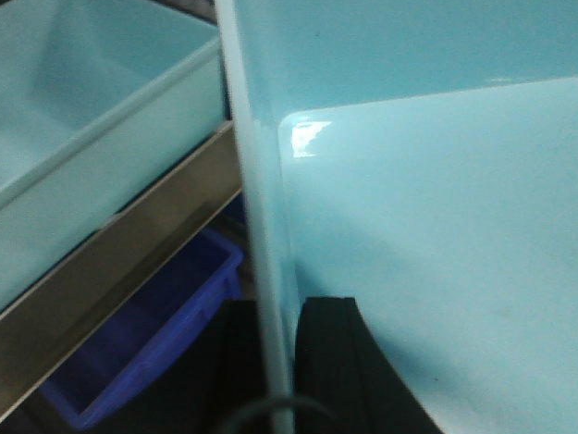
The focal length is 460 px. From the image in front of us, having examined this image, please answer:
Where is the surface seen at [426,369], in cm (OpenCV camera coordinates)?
(4.8, 5.3, 16.3)

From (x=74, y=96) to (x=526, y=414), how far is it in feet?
1.56

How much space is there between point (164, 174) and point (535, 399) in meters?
0.32

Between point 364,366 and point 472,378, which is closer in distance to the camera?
point 364,366

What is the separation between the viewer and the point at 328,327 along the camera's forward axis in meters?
0.09

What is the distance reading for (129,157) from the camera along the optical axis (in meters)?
0.35

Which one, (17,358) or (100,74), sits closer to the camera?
(17,358)

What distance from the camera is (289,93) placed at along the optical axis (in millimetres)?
194

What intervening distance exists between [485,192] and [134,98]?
24.4cm

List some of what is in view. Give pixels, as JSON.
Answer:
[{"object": "dark blue bin", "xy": [151, 339]}, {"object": "brushed-steel shelf level", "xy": [125, 265]}]

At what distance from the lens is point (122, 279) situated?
401mm

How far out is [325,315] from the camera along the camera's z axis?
9.4cm

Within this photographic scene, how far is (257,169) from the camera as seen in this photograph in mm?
102

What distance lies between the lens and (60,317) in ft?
1.17

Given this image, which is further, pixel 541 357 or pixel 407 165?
pixel 407 165

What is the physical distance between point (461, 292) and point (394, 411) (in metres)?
0.12

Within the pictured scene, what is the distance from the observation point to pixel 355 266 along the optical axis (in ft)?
0.59

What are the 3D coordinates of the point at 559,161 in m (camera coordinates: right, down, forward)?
(0.110, -0.023, 0.189)
